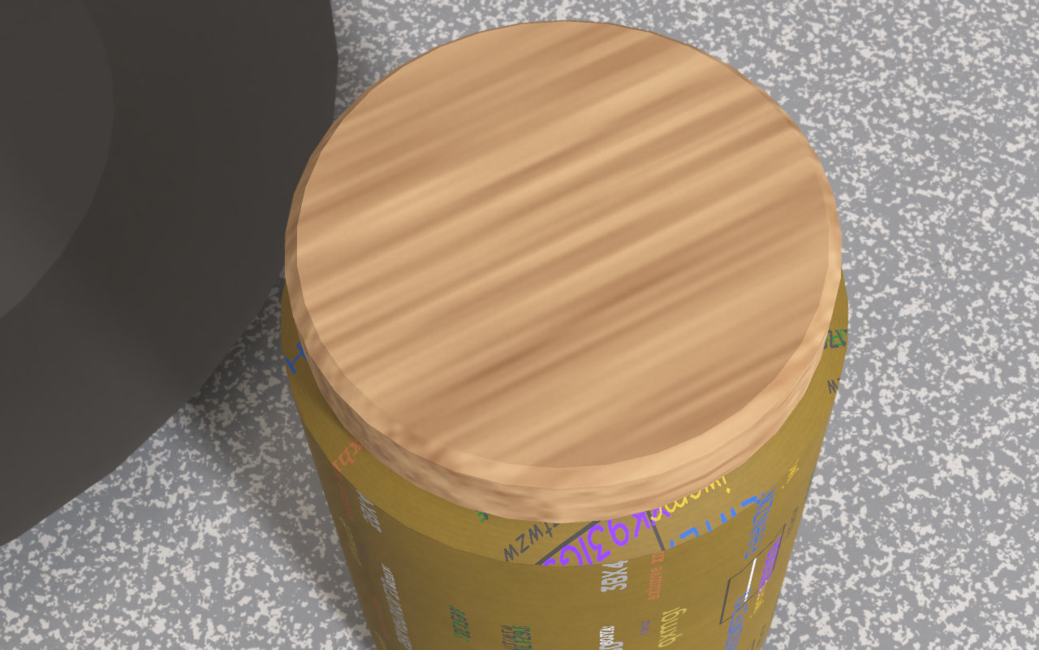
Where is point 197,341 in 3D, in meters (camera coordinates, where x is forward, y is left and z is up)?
(0.350, 0.068, -0.004)

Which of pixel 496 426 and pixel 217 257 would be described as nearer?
pixel 496 426

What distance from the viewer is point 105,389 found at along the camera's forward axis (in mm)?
347

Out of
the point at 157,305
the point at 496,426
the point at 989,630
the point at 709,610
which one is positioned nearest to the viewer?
the point at 496,426

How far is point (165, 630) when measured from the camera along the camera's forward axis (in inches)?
13.23

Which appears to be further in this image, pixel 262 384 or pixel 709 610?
pixel 262 384

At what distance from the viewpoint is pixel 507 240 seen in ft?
0.756

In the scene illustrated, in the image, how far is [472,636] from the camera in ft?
0.851

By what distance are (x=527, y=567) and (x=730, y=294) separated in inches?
1.84

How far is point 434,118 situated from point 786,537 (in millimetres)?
88

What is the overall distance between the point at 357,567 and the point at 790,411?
0.086 m

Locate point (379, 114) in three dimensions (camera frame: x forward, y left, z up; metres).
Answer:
(0.242, 0.020, 0.031)

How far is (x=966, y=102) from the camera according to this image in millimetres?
396

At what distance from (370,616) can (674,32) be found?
0.585 ft

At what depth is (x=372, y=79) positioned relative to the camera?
1.331 feet

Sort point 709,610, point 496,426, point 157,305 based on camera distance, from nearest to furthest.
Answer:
1. point 496,426
2. point 709,610
3. point 157,305

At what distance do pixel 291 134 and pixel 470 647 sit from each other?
15.3 centimetres

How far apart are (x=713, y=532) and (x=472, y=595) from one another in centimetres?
3.8

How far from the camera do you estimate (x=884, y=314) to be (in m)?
0.368

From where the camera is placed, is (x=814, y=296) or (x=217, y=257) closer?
(x=814, y=296)

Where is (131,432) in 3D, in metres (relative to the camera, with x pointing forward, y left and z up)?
(0.338, 0.079, -0.022)

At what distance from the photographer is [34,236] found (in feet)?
1.249

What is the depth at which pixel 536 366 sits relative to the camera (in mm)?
220
